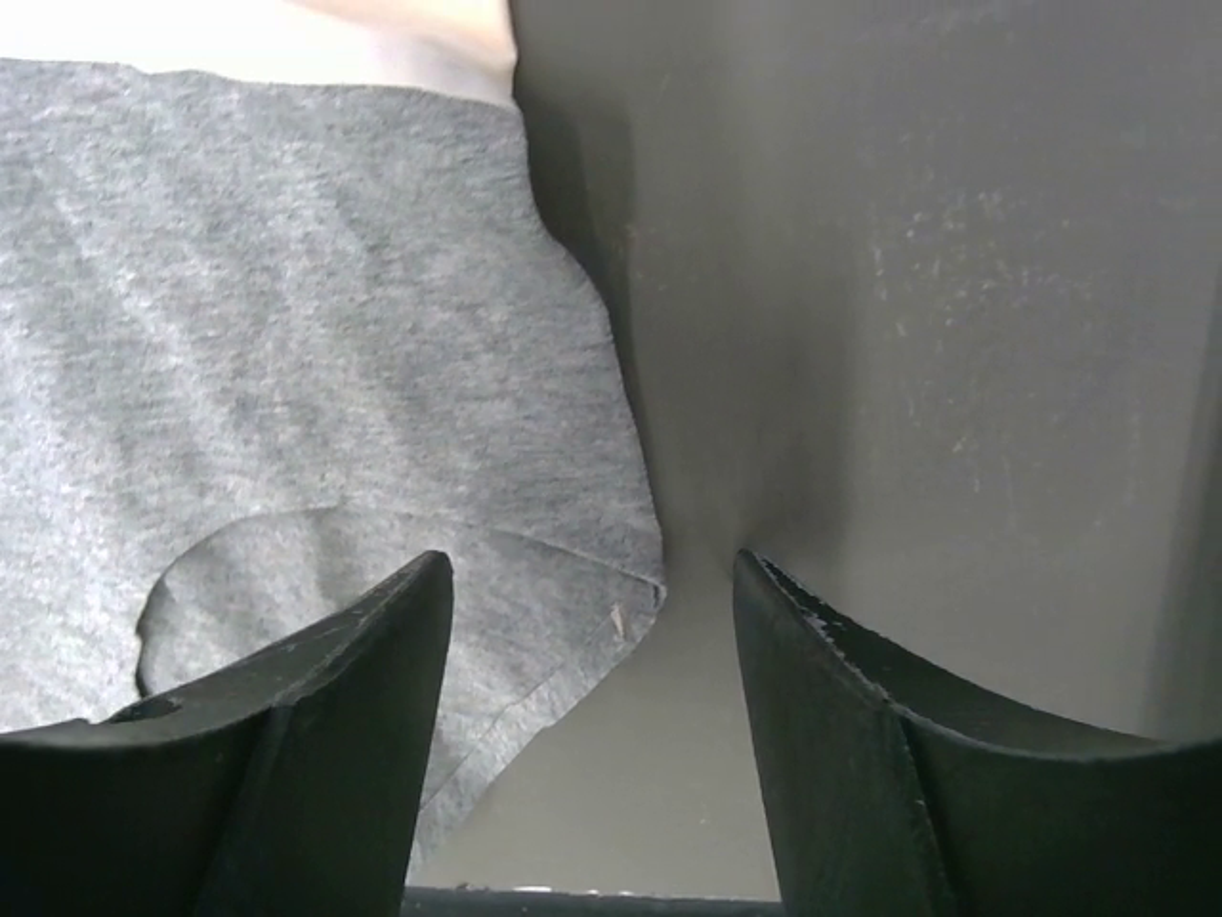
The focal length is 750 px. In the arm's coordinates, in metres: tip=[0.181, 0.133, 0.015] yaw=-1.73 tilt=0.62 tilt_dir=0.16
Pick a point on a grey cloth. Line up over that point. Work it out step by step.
Grey cloth: pixel (308, 354)
Going straight down, the gripper lands at: (598, 555)
Error right in the picture: about -0.061 m
Error up in the picture: about 0.040 m
Picture right, in the arm's axes = (cos(yaw), sin(yaw)) = (cos(-1.73), sin(-1.73)) = (-0.159, -0.987)
Picture up, in the arm's axes = (-sin(yaw), cos(yaw)) = (0.987, -0.159)
Move = error right * picture right + error up * picture up = -0.061 * (-0.159, -0.987) + 0.040 * (0.987, -0.159) = (0.049, 0.054) m
New position = tip + move = (0.181, 0.133) + (0.049, 0.054) = (0.230, 0.187) m
Distance to move = sqrt(0.049^2 + 0.054^2) = 0.073 m
Lined up before moving (within 0.02 m)? 0.073 >= 0.02, so no
